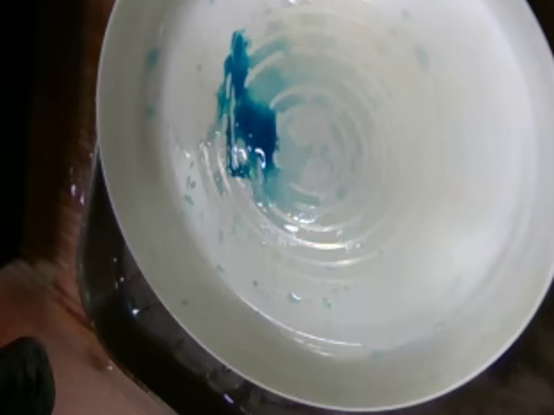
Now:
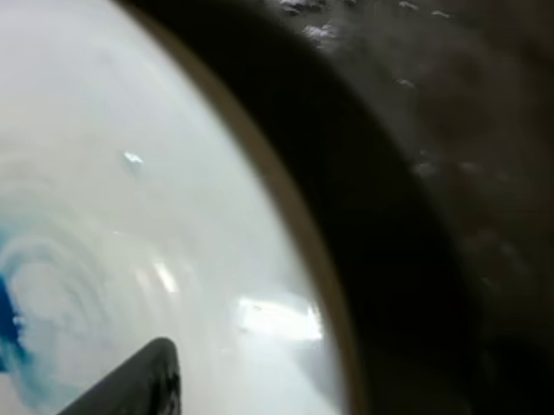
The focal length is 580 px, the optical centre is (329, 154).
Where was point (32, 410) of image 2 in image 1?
[260, 208]
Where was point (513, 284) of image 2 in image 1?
out of view
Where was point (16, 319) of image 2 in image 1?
[277, 141]
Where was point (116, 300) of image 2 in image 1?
[374, 141]
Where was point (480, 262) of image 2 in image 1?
out of view
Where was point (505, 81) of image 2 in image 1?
out of view
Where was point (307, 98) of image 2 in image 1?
out of view
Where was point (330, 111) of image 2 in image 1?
out of view
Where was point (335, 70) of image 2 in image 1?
out of view
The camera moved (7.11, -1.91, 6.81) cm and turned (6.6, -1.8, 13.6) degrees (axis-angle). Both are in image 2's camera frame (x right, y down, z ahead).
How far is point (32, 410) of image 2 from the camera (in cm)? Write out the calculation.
In image 1: (260, 208)
Lens distortion: small
With the camera's turn undone = (260, 208) rotated by (-6.6, 1.8, -13.6) degrees = (300, 288)
Shift in x = 300 - 32 = 268 px
Pixels from centre = 300 - 329 = -29 px
Depth = (focal length * move right - pixels from centre * move ahead) / shift = (580 * 7.11 - (-29) * 6.81) / 268 = (4123.8 - (-197.49)) / 268 = 4321.29 / 268 = 16.1 cm
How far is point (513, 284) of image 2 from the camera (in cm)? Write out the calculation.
In image 1: out of view, so can't triangulate
Estimated depth ≈ 9.1 cm
